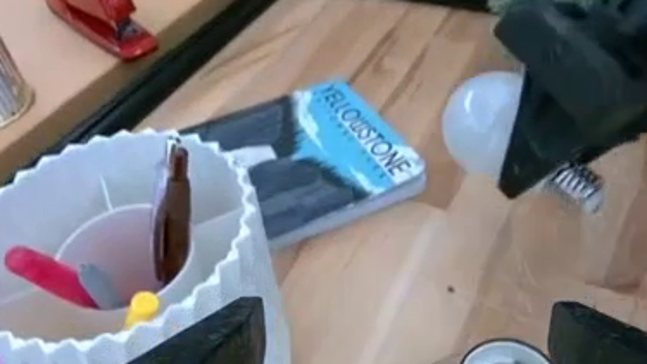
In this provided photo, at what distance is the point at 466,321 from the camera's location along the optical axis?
30.8 cm

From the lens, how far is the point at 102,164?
26.1 cm

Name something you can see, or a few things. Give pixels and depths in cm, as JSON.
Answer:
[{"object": "lightbulb", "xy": [490, 116], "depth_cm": 27.3}]

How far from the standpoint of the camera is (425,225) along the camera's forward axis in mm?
364

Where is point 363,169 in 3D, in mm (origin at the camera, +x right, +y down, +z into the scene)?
(28, -8, 389)

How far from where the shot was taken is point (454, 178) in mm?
394

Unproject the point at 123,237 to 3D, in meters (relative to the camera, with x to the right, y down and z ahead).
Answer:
(-0.090, 0.025, 0.253)

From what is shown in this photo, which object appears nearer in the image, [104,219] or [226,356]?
[226,356]

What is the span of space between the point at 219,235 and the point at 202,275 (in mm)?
19

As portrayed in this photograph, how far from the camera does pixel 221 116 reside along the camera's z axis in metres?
0.463

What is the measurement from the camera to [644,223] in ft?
1.139

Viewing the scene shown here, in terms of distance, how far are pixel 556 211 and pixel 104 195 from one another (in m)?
0.274

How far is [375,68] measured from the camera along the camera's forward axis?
19.95 inches

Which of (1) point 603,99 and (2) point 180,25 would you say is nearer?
(1) point 603,99

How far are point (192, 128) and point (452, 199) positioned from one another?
0.215m

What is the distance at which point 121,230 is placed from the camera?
0.829 feet

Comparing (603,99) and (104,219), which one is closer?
(603,99)

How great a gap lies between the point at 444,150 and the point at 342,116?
0.273 ft
